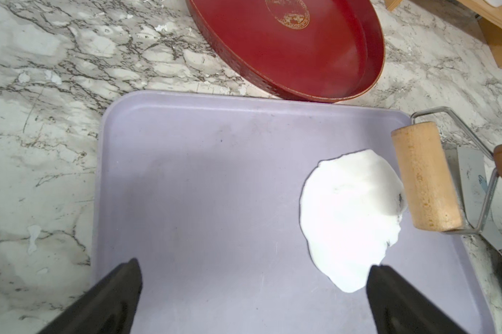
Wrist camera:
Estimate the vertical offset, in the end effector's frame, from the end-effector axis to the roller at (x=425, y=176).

Go 3.9 centimetres down.

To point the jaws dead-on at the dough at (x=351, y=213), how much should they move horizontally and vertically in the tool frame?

Move the gripper 10.3 centimetres to the right and 9.4 centimetres down.

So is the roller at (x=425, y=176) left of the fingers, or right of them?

Right, I think.

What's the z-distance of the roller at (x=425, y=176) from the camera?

I'd estimate 21.8 centimetres.

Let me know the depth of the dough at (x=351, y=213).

Depth: 25.5 centimetres.

